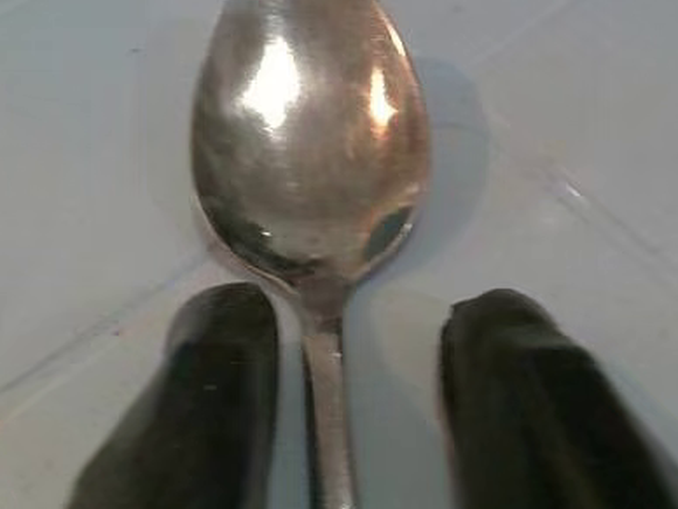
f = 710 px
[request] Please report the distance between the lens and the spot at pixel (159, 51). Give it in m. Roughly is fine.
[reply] The depth is 0.15 metres.
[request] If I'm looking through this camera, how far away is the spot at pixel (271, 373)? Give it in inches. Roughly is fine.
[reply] Approximately 4 inches.
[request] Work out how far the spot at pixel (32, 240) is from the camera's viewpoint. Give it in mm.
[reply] 122 millimetres or so.
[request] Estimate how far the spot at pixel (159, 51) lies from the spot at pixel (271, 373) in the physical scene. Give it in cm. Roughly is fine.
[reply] I get 9 centimetres.
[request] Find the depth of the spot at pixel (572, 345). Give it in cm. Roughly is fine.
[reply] The spot at pixel (572, 345) sits about 9 centimetres away.
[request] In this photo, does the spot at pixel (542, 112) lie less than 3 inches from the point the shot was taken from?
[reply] Nope.
